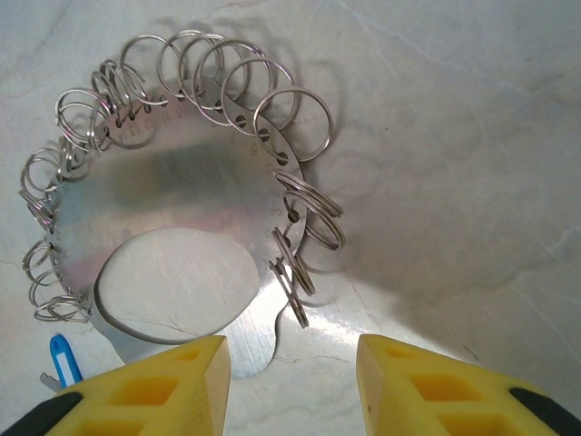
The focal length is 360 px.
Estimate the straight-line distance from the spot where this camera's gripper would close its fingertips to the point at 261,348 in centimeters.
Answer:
4.2

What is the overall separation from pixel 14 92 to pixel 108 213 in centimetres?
9.9

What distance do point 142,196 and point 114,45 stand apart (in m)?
0.062

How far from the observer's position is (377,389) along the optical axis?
74mm

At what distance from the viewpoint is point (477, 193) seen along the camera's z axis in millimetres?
85

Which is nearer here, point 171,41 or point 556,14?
point 556,14

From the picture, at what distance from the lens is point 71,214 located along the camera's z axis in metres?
0.188

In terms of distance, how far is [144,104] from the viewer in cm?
14.1

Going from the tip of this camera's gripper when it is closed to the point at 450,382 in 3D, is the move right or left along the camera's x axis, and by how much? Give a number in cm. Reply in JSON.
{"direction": "right", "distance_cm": 3.1}

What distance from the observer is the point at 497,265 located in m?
0.085

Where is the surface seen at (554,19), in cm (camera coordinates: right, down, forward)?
(5.4, -4.0, 7.2)

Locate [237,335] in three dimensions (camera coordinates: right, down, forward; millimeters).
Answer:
(-19, 45, 138)

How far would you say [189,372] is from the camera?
2.81 inches

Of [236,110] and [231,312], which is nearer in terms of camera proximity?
[236,110]

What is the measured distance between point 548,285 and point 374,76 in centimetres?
6.5

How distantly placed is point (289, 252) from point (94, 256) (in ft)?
0.393

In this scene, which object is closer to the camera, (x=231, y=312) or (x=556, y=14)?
(x=556, y=14)

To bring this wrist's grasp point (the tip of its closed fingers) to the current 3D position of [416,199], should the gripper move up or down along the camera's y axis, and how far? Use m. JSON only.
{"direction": "up", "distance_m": 0.040}

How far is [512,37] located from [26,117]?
0.227 meters

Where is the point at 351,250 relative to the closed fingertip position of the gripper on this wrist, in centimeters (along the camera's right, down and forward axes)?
(1.8, -2.6, 1.3)

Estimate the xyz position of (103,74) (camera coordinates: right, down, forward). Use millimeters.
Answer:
(-79, -62, 152)

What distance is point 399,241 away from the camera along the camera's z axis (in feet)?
0.318

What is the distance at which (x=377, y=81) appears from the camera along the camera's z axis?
0.092m

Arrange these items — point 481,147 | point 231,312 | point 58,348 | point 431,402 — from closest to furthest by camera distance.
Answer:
point 431,402
point 481,147
point 231,312
point 58,348

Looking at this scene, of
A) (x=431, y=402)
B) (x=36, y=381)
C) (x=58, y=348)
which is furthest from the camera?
(x=36, y=381)

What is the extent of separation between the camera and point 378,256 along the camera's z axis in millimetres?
101

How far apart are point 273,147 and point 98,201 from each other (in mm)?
106
